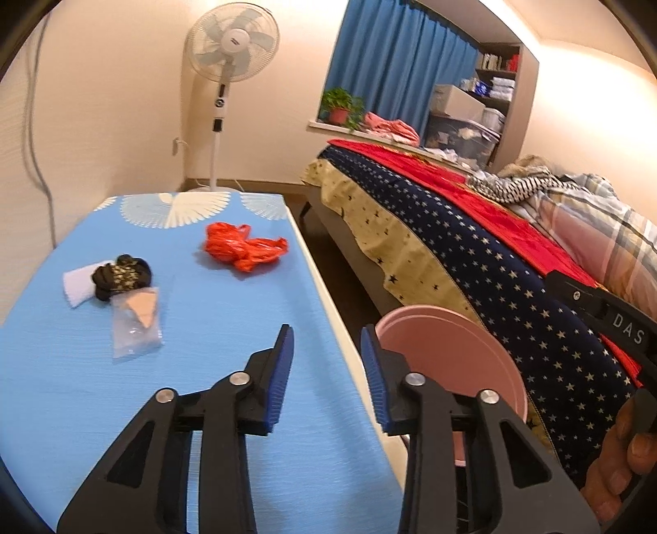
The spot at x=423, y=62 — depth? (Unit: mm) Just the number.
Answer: 1753
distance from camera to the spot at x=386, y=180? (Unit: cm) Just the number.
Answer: 61.4
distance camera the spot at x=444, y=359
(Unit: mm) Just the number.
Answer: 380
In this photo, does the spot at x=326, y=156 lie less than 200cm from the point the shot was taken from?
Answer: Yes
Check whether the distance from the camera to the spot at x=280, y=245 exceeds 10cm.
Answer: Yes
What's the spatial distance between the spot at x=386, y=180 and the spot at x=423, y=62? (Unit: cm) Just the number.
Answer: 228.2
